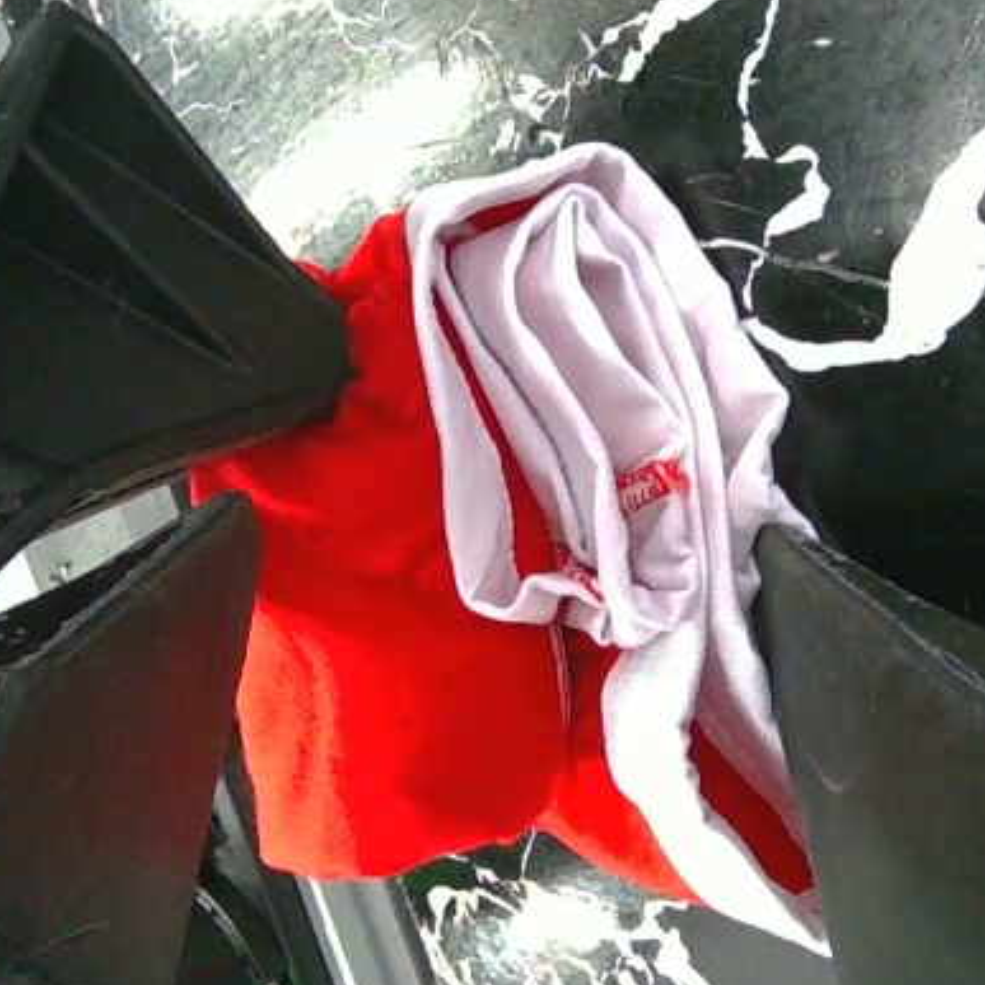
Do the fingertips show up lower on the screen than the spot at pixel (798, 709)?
No.
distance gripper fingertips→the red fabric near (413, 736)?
Close to 3.1 cm.
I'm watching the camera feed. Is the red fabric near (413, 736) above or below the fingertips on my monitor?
The red fabric near (413, 736) appears below the fingertips in the shot.
